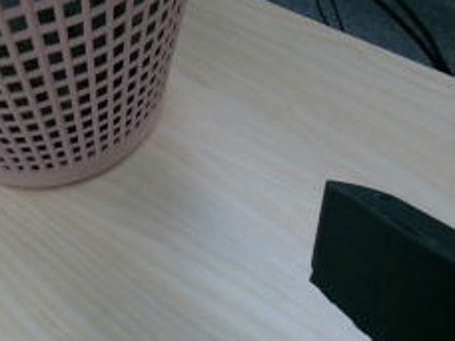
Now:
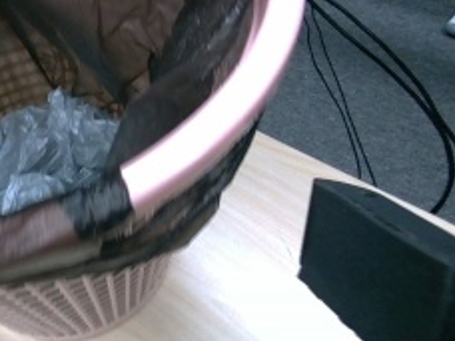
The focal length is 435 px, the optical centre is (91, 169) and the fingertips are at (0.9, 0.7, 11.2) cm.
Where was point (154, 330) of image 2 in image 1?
[140, 180]
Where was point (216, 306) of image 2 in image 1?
[207, 157]
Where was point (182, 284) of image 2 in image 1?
[170, 137]
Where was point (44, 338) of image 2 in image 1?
[18, 183]
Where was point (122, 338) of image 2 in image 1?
[105, 188]
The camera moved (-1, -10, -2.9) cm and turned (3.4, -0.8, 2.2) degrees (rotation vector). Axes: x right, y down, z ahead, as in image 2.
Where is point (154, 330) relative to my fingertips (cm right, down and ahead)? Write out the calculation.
In image 1: (140, 180)
Lens distortion: small
Corrected for the turn = (140, 180) rotated by (-3.4, 0.8, -2.2) degrees = (147, 204)
Shift in y = 204 − 330 = -126 px
Pixels from centre = 204 − 169 = 35 px
Depth = (focal length × move down − pixels from centre × move ahead) ÷ shift = (435 × (-10) − 35 × (-2.9)) ÷ (-126) = (-4350 − (-101.5)) ÷ (-126) = -4248.5 ÷ (-126) = 33.7 cm
Right of the camera = (x − centre x) × depth ÷ focal length = (154 − 91) × 33.7 ÷ 435 = 4.9 cm
Down from the camera = (y − centre y) × depth ÷ focal length = (330 − 169) × 33.7 ÷ 435 = 12.5 cm
From the fingertips = (right, down, depth) − fingertips = (4.9, 12.5, 33.7) − (0.9, 0.7, 11.2) = (4.0, 11.8, 22.5) cm
Would the fingertips close on that exact spot? no
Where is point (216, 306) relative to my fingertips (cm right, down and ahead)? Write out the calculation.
In image 1: (207, 157)
Lens distortion: small
Corrected for the turn = (207, 157) rotated by (-3.4, 0.8, -2.2) degrees = (213, 178)
Shift in y = 178 − 306 = -128 px
Pixels from centre = 178 − 169 = 9 px
Depth = (focal length × move down − pixels from centre × move ahead) ÷ shift = (435 × (-10) − 9 × (-2.9)) ÷ (-128) = (-4350 − (-26.1)) ÷ (-128) = -4323.9 ÷ (-128) = 33.8 cm
Right of the camera = (x − centre x) × depth ÷ focal length = (216 − 91) × 33.8 ÷ 435 = 9.7 cm
Down from the camera = (y − centre y) × depth ÷ focal length = (306 − 169) × 33.8 ÷ 435 = 10.6 cm
From the fingertips = (right, down, depth) − fingertips = (9.7, 10.6, 33.8) − (0.9, 0.7, 11.2) = (8.8, 9.9, 22.6) cm
Would the fingertips close on that exact spot? no
